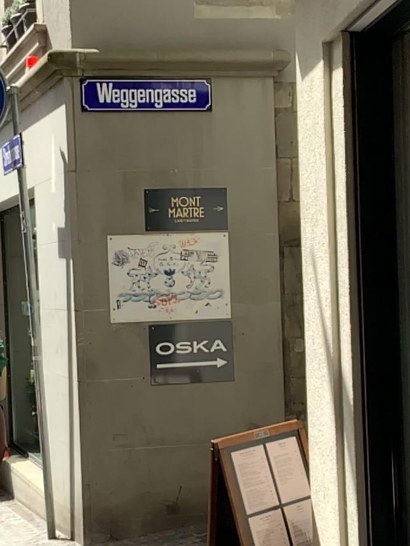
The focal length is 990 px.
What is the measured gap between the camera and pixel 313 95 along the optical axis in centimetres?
425

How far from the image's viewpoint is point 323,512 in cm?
420

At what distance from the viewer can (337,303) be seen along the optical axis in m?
4.05

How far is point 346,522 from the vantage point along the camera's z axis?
4045mm

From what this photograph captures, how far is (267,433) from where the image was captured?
4.82 m

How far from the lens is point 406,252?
3963 millimetres

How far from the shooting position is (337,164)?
403 centimetres
